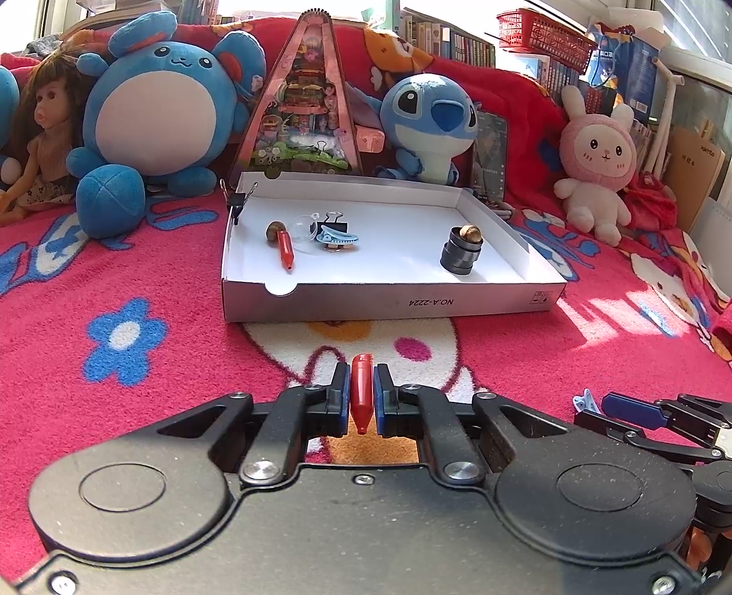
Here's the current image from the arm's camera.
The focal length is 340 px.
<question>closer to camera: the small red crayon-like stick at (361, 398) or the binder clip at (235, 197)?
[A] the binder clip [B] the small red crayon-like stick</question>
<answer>B</answer>
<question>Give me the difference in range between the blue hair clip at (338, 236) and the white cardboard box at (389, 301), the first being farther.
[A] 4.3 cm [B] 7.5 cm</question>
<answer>B</answer>
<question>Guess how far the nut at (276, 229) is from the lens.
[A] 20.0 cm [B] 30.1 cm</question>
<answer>B</answer>
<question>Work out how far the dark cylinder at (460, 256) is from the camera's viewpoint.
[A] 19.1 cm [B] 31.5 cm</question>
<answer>B</answer>
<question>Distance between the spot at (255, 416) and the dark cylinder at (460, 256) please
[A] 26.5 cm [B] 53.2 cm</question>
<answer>A</answer>
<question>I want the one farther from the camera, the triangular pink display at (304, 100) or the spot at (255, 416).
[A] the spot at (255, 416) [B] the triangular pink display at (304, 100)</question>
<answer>B</answer>
